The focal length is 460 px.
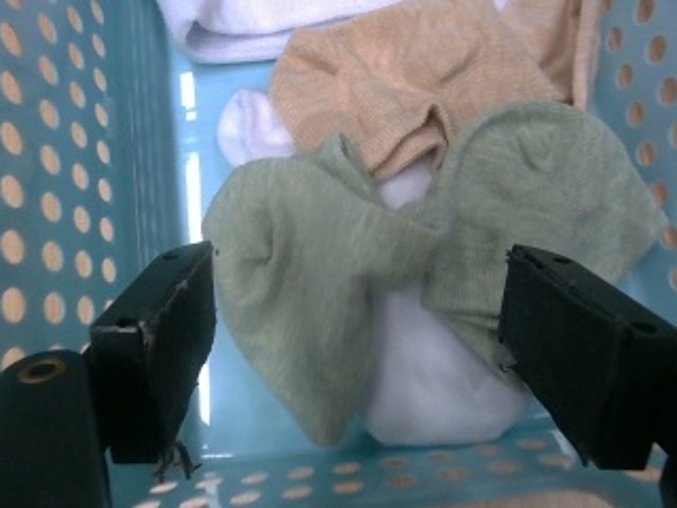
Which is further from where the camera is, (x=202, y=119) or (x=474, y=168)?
(x=202, y=119)

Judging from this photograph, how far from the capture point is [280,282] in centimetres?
13.7

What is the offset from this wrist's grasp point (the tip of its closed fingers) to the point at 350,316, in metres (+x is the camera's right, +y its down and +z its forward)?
(0.001, 0.010, 0.007)

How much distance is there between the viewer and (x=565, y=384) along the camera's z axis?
0.268ft

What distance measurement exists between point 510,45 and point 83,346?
0.17 metres

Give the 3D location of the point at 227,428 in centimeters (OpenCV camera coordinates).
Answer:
(-4.1, 6.5, 16.9)

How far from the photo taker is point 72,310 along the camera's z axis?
0.440ft

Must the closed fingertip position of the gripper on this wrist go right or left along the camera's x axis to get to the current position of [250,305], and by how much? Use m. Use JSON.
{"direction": "left", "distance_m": 0.029}

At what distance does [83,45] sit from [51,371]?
0.474 feet

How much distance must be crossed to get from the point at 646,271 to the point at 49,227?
20.1 centimetres

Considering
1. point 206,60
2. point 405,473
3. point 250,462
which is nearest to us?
point 405,473

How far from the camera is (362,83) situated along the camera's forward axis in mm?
171

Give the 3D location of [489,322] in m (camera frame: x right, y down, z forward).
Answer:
(0.044, 0.020, 0.138)

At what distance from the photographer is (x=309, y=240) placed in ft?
0.41

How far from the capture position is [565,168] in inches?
5.68

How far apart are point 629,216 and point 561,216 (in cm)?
3.0

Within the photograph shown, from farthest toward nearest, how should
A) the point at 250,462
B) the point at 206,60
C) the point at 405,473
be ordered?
the point at 206,60
the point at 250,462
the point at 405,473

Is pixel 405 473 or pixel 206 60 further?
pixel 206 60

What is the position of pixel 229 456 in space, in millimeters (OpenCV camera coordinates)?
(-40, 74, 167)

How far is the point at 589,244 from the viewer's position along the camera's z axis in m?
0.15

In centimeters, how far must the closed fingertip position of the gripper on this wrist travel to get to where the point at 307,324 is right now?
2.3

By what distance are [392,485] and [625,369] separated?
86 mm

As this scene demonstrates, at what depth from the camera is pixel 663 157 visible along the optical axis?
0.16 meters

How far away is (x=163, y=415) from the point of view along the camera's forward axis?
0.07 m

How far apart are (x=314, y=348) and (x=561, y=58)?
14.4 cm

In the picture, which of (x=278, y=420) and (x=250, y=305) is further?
(x=278, y=420)

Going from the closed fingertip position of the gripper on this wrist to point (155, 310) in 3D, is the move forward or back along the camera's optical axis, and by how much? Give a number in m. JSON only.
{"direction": "back", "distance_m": 0.043}
